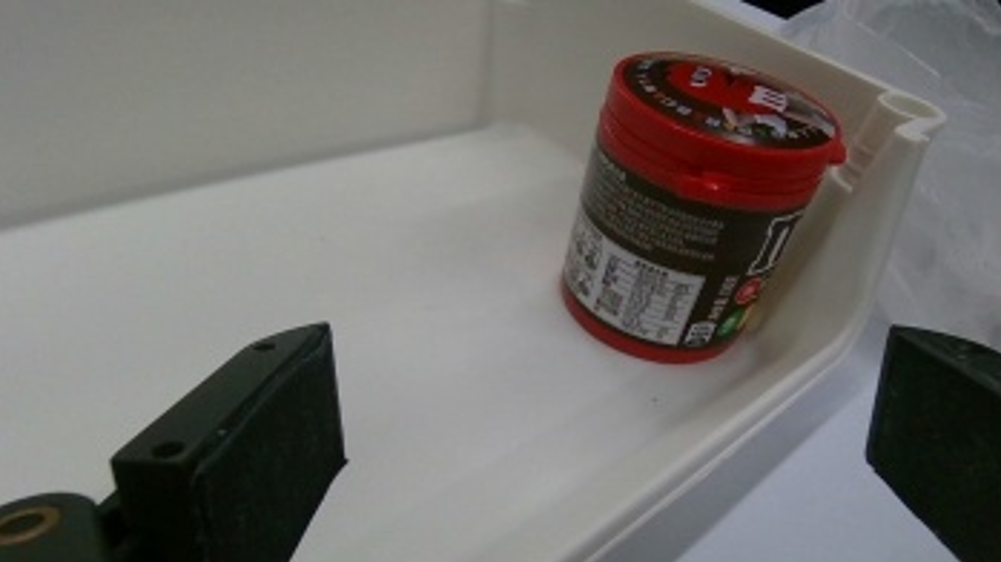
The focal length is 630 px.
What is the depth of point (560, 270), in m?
0.22
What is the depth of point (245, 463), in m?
0.07
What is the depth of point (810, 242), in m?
0.19
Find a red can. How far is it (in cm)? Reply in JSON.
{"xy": [718, 150], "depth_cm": 15.3}
